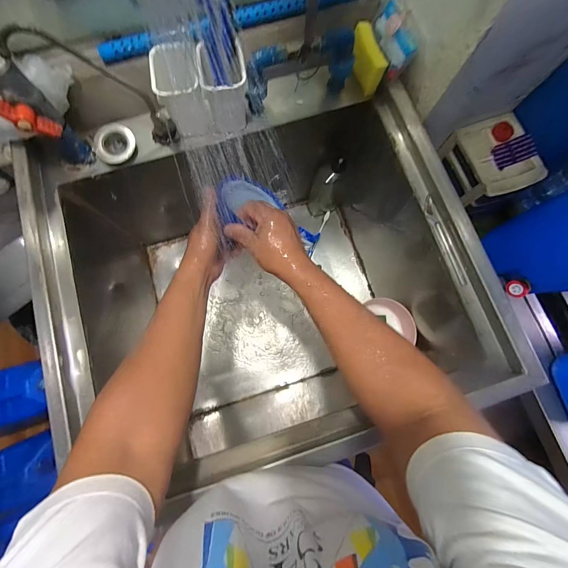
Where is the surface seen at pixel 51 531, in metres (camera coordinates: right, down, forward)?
(-0.162, 0.171, 0.207)

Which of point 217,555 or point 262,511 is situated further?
point 262,511

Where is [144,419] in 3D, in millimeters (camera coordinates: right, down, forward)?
(-142, 137, 300)

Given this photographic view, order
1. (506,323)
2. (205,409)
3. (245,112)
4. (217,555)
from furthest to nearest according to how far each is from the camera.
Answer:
(205,409), (245,112), (506,323), (217,555)

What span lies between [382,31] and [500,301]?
0.521 metres

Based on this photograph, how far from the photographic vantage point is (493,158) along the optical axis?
656 millimetres

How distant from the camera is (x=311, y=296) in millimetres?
368

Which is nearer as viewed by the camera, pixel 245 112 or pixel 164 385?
pixel 164 385

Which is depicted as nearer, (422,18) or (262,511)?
(262,511)

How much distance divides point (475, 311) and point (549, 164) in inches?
17.67

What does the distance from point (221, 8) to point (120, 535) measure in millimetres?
622

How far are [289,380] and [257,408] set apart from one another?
0.118 metres

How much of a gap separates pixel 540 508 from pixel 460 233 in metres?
0.405

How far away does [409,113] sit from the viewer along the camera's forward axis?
0.546 meters

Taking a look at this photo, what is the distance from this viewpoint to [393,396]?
315 mm

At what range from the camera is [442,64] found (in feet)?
1.605

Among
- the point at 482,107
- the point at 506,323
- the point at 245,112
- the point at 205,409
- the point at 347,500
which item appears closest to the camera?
the point at 347,500

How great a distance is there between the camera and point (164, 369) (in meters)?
0.330

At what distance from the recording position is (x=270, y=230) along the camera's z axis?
380mm

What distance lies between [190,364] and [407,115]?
1.862 ft

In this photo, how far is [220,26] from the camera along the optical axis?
0.431 meters

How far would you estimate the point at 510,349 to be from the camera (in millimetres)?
486

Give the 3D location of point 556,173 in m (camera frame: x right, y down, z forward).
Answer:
(0.614, -0.251, 0.687)
